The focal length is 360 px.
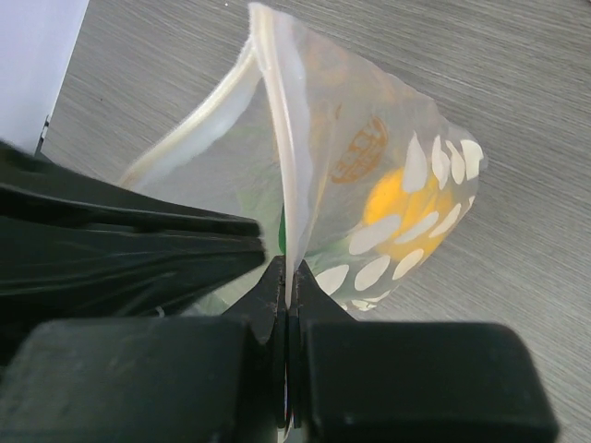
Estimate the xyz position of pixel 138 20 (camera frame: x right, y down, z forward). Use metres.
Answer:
(-0.218, -0.274, 0.490)

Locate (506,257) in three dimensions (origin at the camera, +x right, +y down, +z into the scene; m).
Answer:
(0.186, 0.033, 0.319)

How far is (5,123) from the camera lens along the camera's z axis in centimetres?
59.2

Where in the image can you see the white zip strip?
[282, 149]

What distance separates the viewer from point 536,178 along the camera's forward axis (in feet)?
1.010

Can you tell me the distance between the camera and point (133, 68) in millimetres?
496

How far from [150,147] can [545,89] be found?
0.449 metres

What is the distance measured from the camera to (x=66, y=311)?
10.1 cm

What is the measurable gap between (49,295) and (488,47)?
37.1 centimetres

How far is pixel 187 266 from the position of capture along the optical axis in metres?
0.117

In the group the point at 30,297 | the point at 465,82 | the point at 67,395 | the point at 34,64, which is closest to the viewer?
the point at 67,395

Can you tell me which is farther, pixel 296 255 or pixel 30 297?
pixel 296 255

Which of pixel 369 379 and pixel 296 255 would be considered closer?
pixel 369 379

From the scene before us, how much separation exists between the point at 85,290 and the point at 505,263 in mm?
330

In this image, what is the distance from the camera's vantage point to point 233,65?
431 millimetres

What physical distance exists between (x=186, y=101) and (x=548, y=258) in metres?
0.430

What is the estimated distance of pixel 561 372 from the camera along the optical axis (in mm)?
304

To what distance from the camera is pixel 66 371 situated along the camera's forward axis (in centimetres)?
3.1
